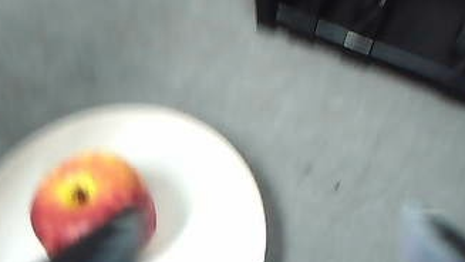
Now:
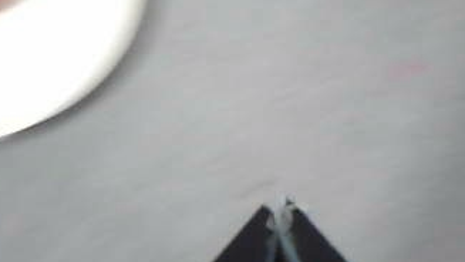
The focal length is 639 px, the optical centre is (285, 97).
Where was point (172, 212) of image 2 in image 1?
out of view
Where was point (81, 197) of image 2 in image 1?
out of view
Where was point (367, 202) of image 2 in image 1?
out of view
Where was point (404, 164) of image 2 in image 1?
out of view
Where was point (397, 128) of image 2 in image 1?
out of view
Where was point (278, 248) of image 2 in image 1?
on the gripper
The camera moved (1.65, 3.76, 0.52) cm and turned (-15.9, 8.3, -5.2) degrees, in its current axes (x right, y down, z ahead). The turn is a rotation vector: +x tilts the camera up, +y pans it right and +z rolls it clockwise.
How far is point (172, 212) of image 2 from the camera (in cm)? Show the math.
Match in image 1: out of view, so can't triangulate
Estimated depth ~ 38.7 cm
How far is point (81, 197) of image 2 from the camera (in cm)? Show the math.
Match in image 1: out of view, so can't triangulate
Estimated depth ~ 38.0 cm
